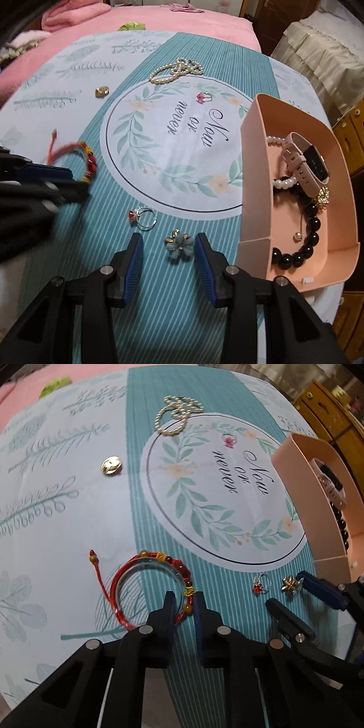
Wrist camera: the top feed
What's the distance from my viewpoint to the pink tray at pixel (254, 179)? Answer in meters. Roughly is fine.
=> Its depth is about 0.13 m.
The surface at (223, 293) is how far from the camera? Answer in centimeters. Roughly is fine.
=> It's 6 cm away.
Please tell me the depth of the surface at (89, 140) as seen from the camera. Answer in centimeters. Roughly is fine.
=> I'd estimate 16 cm.
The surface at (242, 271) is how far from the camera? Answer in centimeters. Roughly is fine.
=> The surface at (242, 271) sits about 8 cm away.
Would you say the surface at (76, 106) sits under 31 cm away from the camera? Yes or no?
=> yes
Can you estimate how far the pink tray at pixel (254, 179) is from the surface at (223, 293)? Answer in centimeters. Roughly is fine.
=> Roughly 9 cm in a straight line.
